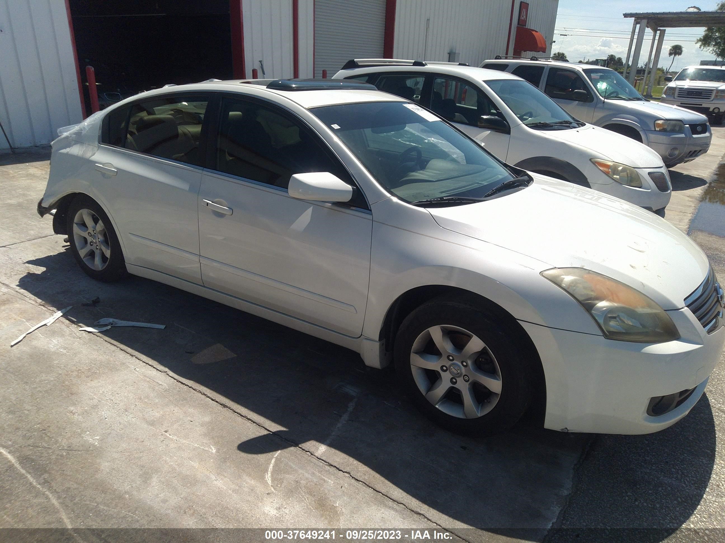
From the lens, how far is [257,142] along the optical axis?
3.40 m

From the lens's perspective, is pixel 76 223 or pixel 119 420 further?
pixel 76 223

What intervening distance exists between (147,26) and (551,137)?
59.9ft

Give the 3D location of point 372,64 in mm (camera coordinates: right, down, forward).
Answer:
(129, -2686, 7141)

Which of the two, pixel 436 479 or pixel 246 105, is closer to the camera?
pixel 436 479

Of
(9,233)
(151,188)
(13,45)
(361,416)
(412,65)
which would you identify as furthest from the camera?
(13,45)

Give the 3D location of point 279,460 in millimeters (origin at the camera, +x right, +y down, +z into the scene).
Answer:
(-402, 914, 2664)

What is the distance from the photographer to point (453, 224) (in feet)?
9.16

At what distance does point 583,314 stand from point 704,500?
1.05m

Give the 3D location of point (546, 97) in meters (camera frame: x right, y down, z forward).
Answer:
(2.34, -2.22, 7.01)

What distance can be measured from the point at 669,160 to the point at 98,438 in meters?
9.92

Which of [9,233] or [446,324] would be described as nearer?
[446,324]

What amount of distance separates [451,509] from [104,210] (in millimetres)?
3212

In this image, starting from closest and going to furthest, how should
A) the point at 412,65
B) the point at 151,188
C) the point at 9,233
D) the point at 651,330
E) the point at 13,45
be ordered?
the point at 651,330 → the point at 151,188 → the point at 9,233 → the point at 412,65 → the point at 13,45

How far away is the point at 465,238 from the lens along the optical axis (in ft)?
8.91

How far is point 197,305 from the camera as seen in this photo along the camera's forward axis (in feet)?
13.9

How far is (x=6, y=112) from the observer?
8.34 metres

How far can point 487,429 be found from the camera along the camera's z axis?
9.02ft

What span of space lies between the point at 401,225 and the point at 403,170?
537 millimetres

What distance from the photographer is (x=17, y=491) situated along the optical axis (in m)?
2.40

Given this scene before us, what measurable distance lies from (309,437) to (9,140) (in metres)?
8.17

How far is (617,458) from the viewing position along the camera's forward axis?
2791 millimetres

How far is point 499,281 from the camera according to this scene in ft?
8.30
